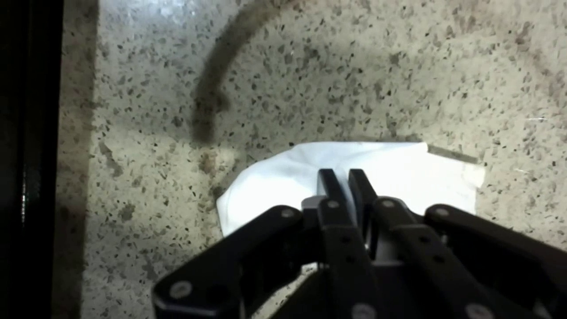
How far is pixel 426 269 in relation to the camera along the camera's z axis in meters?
0.09

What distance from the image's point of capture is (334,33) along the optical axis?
0.614 feet

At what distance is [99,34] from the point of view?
185mm

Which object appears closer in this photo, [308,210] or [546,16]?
[308,210]

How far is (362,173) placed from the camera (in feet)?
0.53

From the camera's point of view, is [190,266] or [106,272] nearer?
[190,266]

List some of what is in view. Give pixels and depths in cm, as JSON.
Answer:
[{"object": "white paper", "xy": [274, 186], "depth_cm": 18.6}, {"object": "countertop", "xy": [146, 88], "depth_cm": 19.0}]

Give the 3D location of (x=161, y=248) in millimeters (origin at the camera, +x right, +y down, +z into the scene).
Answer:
(-79, 56, 207)

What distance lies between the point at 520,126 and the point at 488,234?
0.12 meters

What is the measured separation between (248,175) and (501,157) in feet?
0.50

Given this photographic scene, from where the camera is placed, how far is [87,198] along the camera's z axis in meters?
0.20

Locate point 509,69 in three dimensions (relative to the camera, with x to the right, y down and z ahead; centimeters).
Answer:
(13.1, -5.3, 19.0)

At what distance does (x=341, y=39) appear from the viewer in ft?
0.62

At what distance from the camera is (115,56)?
0.613ft

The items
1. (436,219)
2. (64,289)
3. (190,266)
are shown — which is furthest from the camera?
(64,289)

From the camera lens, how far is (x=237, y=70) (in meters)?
0.19

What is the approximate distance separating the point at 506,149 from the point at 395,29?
0.323 ft
